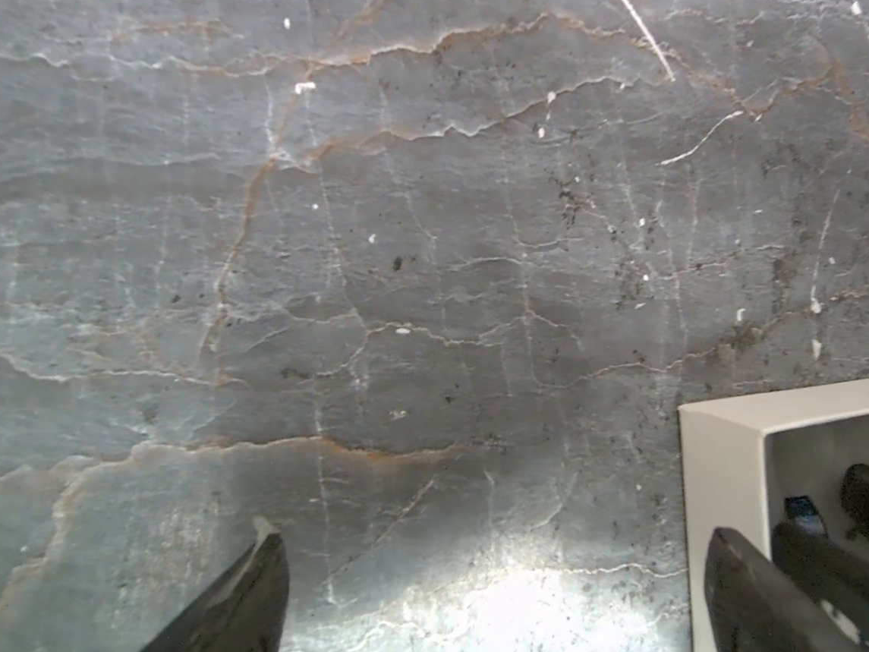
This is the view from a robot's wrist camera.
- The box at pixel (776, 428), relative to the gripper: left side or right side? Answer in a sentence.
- In the photo, the box at pixel (776, 428) is found to the right of the gripper.
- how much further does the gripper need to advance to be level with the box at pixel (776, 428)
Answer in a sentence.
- The approach depth from the fingertips to the box at pixel (776, 428) is about 32 mm.
